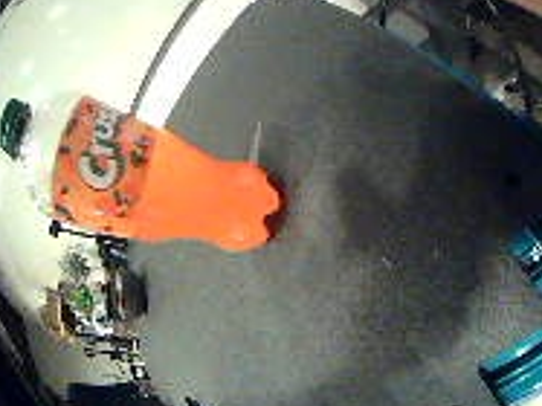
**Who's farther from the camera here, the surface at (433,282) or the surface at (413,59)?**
The surface at (413,59).

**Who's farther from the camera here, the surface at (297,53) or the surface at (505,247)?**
The surface at (297,53).

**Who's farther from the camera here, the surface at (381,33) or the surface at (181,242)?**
The surface at (181,242).

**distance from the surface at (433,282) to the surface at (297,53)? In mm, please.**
268 millimeters.

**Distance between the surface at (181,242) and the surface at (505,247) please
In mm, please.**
400 millimeters.

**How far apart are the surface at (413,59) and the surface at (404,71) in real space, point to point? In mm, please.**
12 millimeters.

